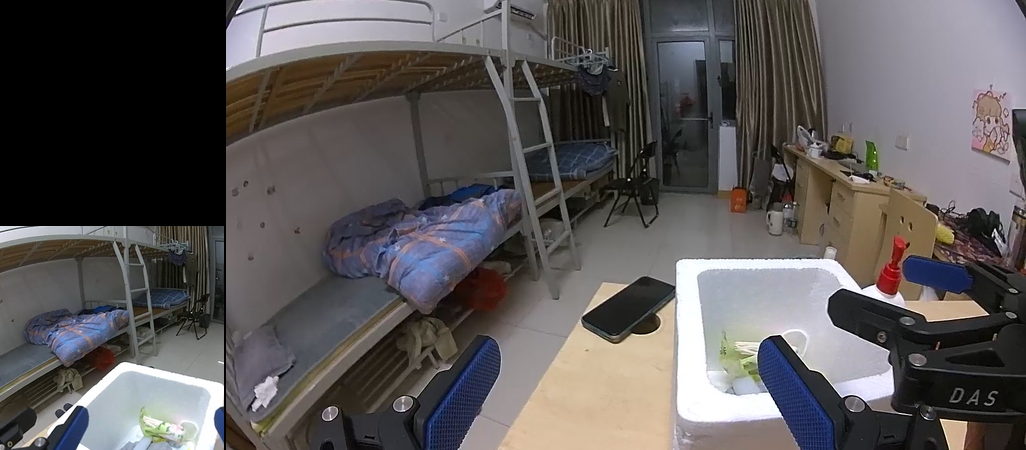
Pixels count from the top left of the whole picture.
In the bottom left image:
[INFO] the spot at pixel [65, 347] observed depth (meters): 1.26
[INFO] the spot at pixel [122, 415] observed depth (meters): 0.25
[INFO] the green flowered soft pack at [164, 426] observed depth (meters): 0.22
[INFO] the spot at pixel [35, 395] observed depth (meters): 1.51
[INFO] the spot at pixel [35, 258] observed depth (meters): 1.66
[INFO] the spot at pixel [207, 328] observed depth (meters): 2.81
